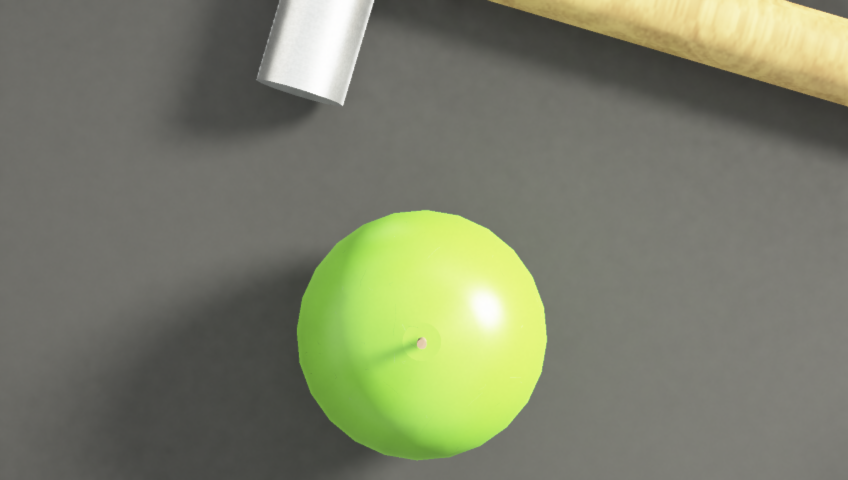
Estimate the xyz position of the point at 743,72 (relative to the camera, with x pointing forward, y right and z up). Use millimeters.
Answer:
(420, 95, 50)

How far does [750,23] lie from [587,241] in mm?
81

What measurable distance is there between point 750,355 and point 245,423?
157 mm

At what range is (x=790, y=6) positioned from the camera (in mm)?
415

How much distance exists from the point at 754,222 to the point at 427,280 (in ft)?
0.394

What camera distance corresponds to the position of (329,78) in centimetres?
41.1

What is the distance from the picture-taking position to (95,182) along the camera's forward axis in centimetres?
43.5

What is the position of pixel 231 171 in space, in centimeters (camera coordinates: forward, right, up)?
(43.5, -5.9, 2.1)

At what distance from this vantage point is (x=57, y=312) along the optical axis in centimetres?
43.4

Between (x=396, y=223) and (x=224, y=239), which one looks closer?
(x=396, y=223)

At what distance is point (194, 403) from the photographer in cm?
43.4

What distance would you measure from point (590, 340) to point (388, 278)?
0.290 ft

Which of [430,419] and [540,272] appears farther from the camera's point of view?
[540,272]

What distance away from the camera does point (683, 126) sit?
0.435 meters

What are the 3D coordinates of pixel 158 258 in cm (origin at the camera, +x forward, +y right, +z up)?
(43.5, -8.2, -0.6)

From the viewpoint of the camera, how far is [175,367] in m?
0.434

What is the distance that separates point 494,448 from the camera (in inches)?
17.10

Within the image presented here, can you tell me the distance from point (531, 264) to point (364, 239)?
0.229 ft

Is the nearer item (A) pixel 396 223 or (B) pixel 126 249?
(A) pixel 396 223

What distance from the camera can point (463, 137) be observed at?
43.5cm

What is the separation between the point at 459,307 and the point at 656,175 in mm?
97
